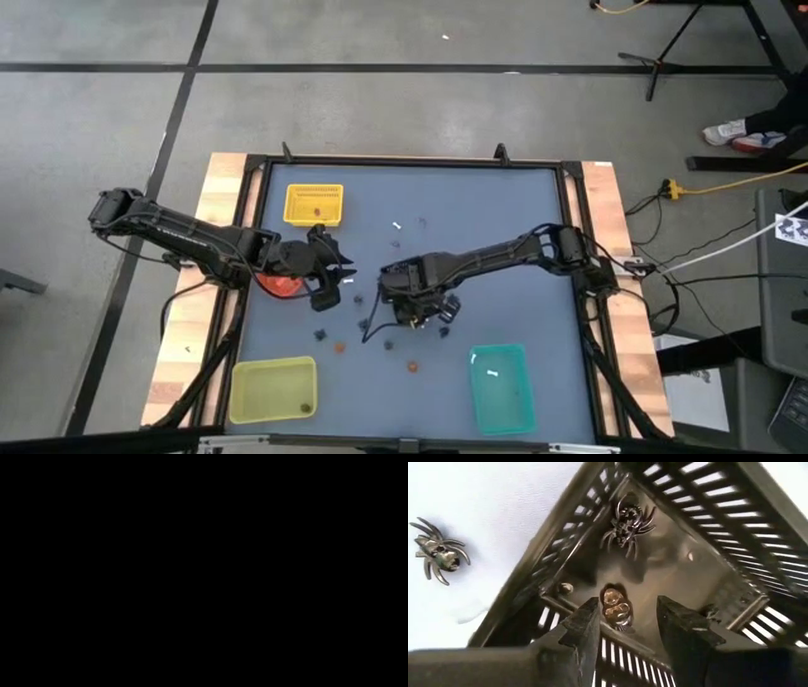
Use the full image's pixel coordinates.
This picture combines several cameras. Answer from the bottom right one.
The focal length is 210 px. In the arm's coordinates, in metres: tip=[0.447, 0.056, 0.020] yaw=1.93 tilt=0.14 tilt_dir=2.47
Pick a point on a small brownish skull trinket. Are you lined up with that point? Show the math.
Small brownish skull trinket: pixel (615, 609)
Going straight down, the gripper lands at: (620, 596)
Offset right in the image ≈ -0.003 m
Offset up in the image ≈ -0.007 m
Image right, in the arm's axes = (cos(yaw), sin(yaw)) = (cos(1.93), sin(1.93)) = (-0.352, 0.936)
Image up, in the arm's axes = (-sin(yaw), cos(yaw)) = (-0.936, -0.352)
Move = offset right × image right + offset up × image up = -0.003 × (-0.352, 0.936) + (-0.007) × (-0.936, -0.352) = (0.008, 0.000) m
Goal = tip + move = (0.447, 0.056) + (0.008, 0.000) = (0.455, 0.056) m
Distance to move = √(0.008² + 0.000²) = 0.008 m
Lined up (within 0.02 m)? 0.008 < 0.02, so yes
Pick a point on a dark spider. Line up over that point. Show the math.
Dark spider: pixel (628, 522)
Going straight down, the gripper lands at: (620, 596)
Offset right in the image ≈ 0.003 m
Offset up in the image ≈ 0.045 m
Image right, in the arm's axes = (cos(yaw), sin(yaw)) = (cos(1.93), sin(1.93)) = (-0.352, 0.936)
Image up, in the arm's axes = (-sin(yaw), cos(yaw)) = (-0.936, -0.352)
Move = offset right × image right + offset up × image up = 0.003 × (-0.352, 0.936) + 0.045 × (-0.936, -0.352) = (-0.043, -0.013) m
Goal = tip + move = (0.447, 0.056) + (-0.043, -0.013) = (0.404, 0.043) m
Distance to move = √((-0.043)² + (-0.013)²) = 0.045 m
Already lined up (within 0.02 m)? 0.045 ≥ 0.02, so no
